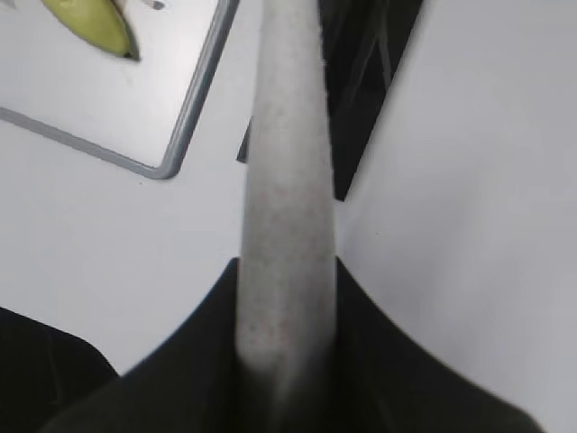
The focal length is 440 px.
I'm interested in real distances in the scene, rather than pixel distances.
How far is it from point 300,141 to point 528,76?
0.258 metres

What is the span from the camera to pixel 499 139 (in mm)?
293

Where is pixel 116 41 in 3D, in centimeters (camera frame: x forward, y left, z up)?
(26.8, 10.4, 9.5)

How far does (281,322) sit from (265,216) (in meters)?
0.020

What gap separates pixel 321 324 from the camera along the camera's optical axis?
8.6cm

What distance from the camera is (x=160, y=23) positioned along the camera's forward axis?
0.282m

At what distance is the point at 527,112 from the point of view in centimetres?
28.9

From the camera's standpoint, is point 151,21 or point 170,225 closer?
point 151,21

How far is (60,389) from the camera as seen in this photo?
0.324 metres

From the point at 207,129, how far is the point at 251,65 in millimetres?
51

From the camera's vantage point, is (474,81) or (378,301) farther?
(378,301)

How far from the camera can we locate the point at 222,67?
0.291 metres

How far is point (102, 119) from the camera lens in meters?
0.293

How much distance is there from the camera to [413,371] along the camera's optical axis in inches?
2.76

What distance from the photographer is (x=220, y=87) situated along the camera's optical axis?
293 millimetres

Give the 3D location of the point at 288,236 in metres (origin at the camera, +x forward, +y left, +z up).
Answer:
(0.085, 0.000, -0.007)

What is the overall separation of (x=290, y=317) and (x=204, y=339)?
0.053ft

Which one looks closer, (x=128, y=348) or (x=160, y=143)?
(x=160, y=143)

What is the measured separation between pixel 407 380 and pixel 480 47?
0.270 meters

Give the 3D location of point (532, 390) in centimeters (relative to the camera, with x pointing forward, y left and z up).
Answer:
(32.0, -17.3, -13.6)

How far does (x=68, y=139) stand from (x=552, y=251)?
33.4cm
